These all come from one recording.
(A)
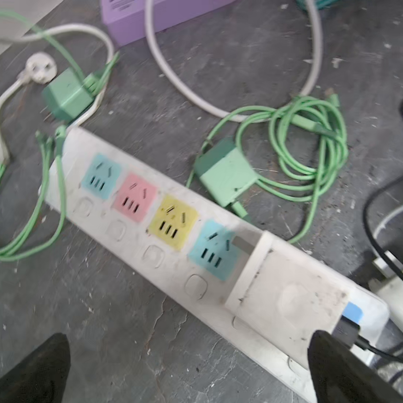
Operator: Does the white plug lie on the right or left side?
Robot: Left
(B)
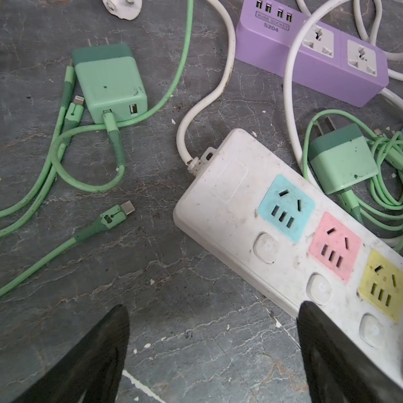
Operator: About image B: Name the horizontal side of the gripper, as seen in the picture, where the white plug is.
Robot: Left
